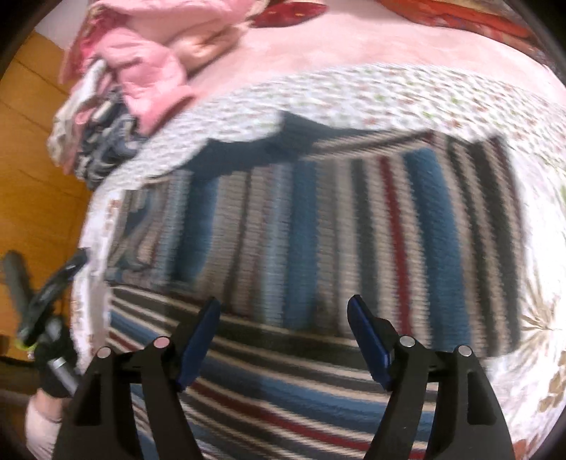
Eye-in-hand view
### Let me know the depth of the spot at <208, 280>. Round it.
8 in

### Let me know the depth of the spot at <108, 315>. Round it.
12 in

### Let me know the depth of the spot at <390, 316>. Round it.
5 in

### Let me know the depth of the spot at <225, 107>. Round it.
12 in

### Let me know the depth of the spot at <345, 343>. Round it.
6 in

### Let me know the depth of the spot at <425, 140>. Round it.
6 in

